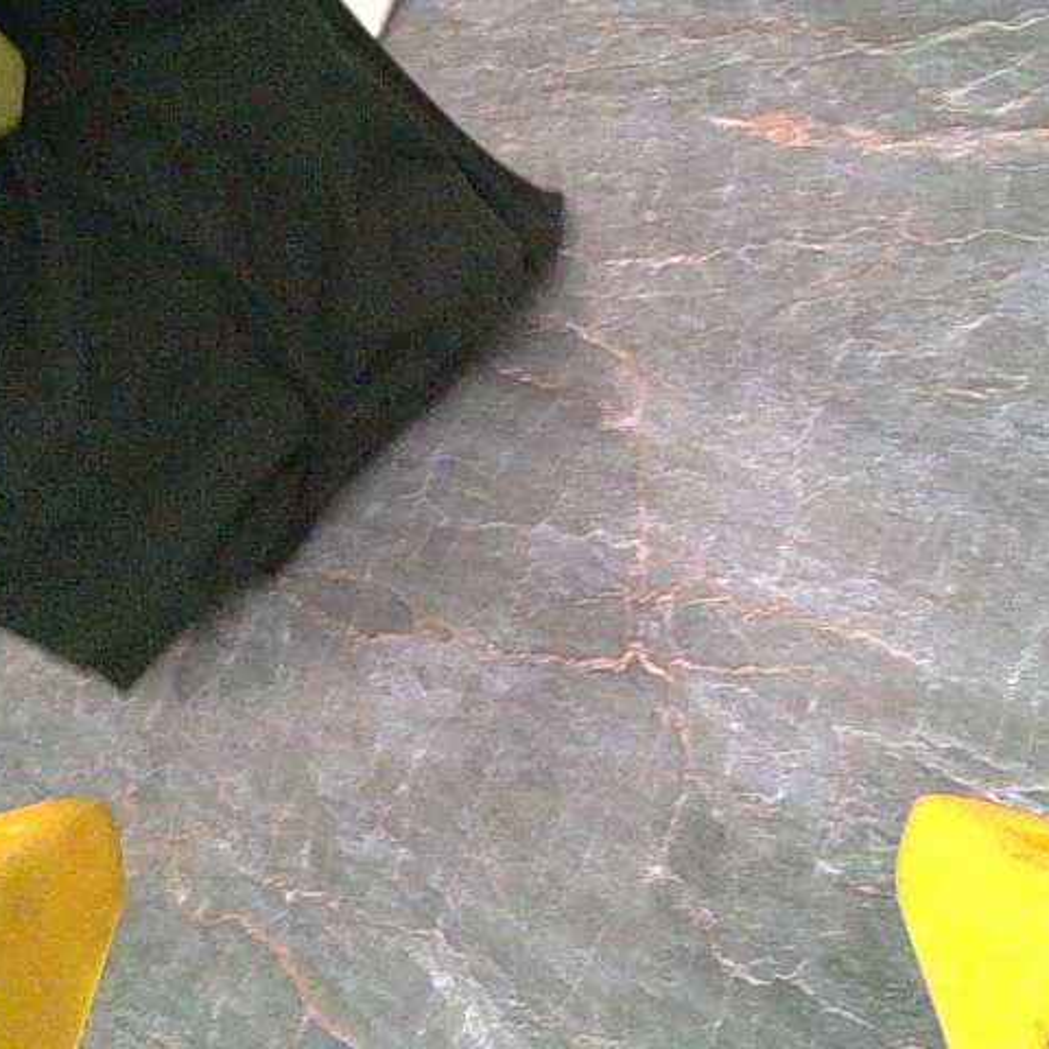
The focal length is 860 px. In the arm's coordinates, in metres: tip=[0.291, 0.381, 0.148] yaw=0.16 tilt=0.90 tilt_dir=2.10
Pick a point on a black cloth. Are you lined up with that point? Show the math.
Black cloth: at (42, 339)
Going straight down, the gripper lands at: (730, 841)
Gap right in the picture ~ -0.130 m
Gap up in the picture ~ 0.111 m
Picture right, in the arm's axes = (cos(yaw), sin(yaw)) = (cos(0.16), sin(0.16)) = (0.987, 0.159)
Picture up, in the arm's axes = (-sin(yaw), cos(yaw)) = (-0.159, 0.987)
Move = gap right * picture right + gap up * picture up = -0.130 * (0.987, 0.159) + 0.111 * (-0.159, 0.987) = (-0.146, 0.089) m
Goal = tip + move = (0.291, 0.381) + (-0.146, 0.089) = (0.145, 0.470) m
Length of the move = sqrt((-0.146)**2 + 0.089**2) = 0.171 m
Lined up (within 0.02 m)? 0.171 >= 0.02, so no
